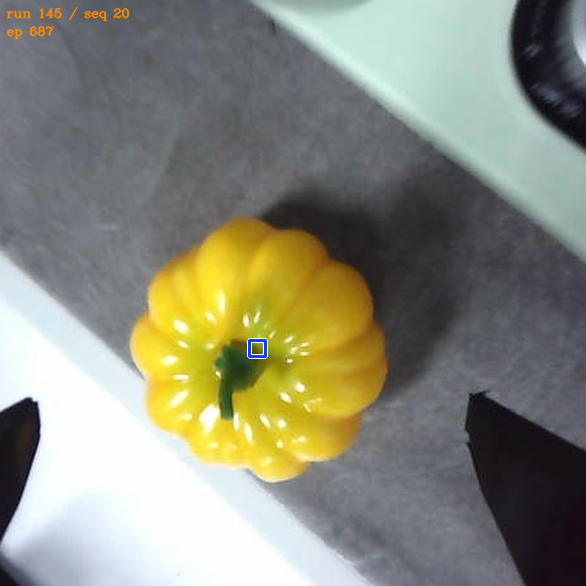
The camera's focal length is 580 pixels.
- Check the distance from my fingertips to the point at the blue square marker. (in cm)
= 4.7
